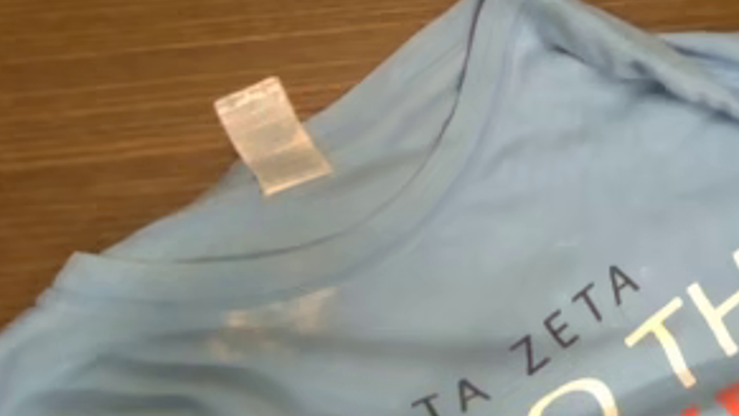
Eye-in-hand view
> From the camera, how far is pixel [499, 227]? Give it in m. Answer in a sentence.
The range from the camera to pixel [499, 227] is 0.326 m.
> What depth does the camera see pixel [74, 128] at? Give it in m. Answer in a sentence.
Measured from the camera, pixel [74, 128] is 0.334 m away.
> What's the 3D distance pixel [532, 247] to pixel [74, 128]? Give it in m. Answer in a sentence.
The estimated distance from pixel [74, 128] to pixel [532, 247] is 0.181 m.
> how far away is pixel [171, 346] from the camera in this shot
Give it in m. Answer in a sentence.
Pixel [171, 346] is at a depth of 0.315 m.
> Depth reading at pixel [212, 34]? Give it in m. Answer in a sentence.
The camera depth at pixel [212, 34] is 0.341 m.
> Give the depth of pixel [62, 285] relative to the camera. Give it in m. Answer in a sentence.
From the viewpoint of this photo, pixel [62, 285] is 0.315 m away.
> Based on this photo, what's the distance between pixel [499, 227] and pixel [171, 346]? Give it in m. Answer in a sentence.
The 3D distance between pixel [499, 227] and pixel [171, 346] comes to 0.129 m.
> Give an estimate of the distance between pixel [92, 173] and pixel [212, 34]. Give it in m. Answer in a sentence.
The distance separating pixel [92, 173] and pixel [212, 34] is roughly 0.070 m.
